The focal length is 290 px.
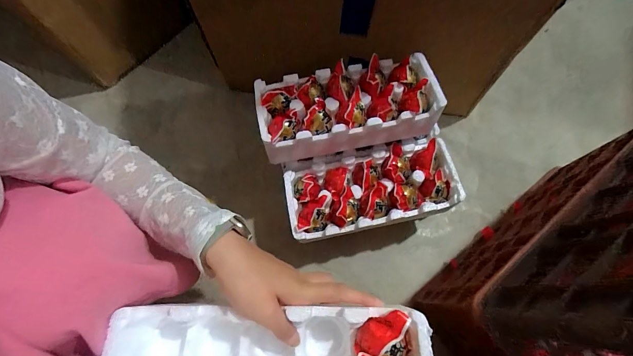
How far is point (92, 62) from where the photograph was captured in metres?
0.694

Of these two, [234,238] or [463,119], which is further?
[463,119]

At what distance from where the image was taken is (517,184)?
639mm

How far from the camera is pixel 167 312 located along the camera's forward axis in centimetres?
28.5

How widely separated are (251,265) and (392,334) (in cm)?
14.1

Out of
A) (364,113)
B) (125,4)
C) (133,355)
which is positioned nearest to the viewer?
(133,355)

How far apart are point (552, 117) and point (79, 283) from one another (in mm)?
958

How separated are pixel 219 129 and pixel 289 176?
1.135ft

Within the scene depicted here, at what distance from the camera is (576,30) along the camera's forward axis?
810 millimetres

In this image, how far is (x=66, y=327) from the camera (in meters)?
0.219

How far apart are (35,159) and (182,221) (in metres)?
0.130

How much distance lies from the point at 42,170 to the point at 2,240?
0.229ft

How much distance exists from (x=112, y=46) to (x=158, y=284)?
2.196 feet

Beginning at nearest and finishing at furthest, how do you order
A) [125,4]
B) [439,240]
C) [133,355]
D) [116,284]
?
[116,284] < [133,355] < [439,240] < [125,4]

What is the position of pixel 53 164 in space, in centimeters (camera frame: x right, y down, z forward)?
(-24.0, -1.2, 26.8)

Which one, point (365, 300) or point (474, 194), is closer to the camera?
point (365, 300)

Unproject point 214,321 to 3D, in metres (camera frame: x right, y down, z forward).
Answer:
(-0.112, 0.158, 0.323)

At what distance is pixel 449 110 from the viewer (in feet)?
2.249

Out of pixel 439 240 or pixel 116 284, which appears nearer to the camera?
pixel 116 284

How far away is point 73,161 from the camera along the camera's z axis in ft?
0.925

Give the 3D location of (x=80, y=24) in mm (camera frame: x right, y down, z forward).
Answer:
(-511, -333, 634)

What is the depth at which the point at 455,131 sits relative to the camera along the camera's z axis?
0.700 metres

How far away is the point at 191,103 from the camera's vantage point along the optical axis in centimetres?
75.2
